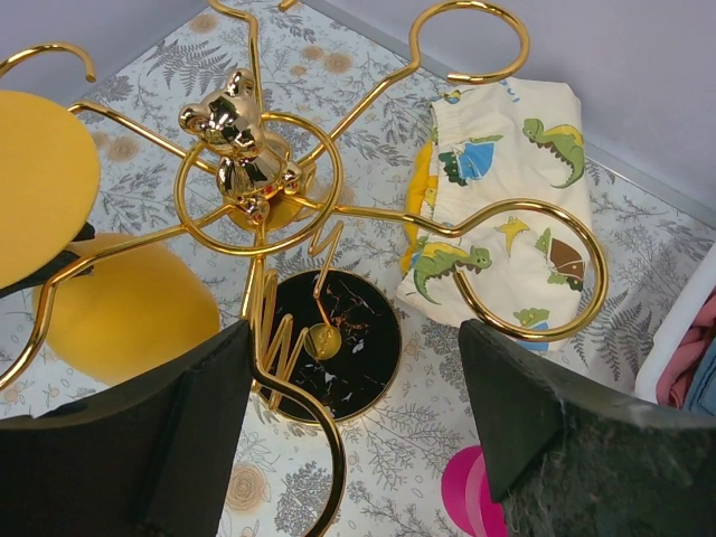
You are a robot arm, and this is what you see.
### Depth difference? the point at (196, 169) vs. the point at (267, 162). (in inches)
approximately 14.7 in

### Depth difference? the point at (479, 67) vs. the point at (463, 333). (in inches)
approximately 16.8 in

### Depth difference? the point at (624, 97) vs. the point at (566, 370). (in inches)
approximately 15.0 in

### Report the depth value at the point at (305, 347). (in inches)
approximately 16.5 in

